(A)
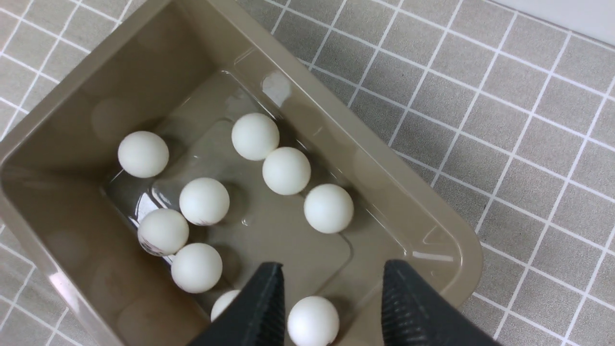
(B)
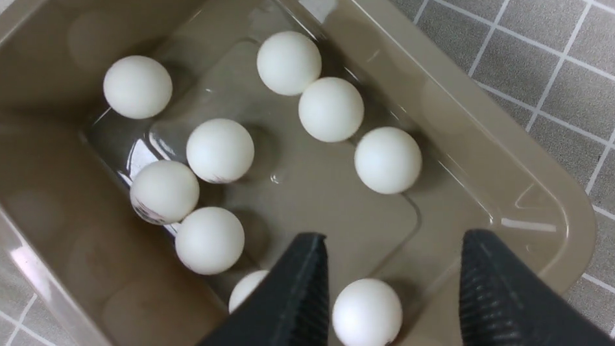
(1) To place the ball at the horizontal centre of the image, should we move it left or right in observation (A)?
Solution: right
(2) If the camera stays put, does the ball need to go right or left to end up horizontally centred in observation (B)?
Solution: right
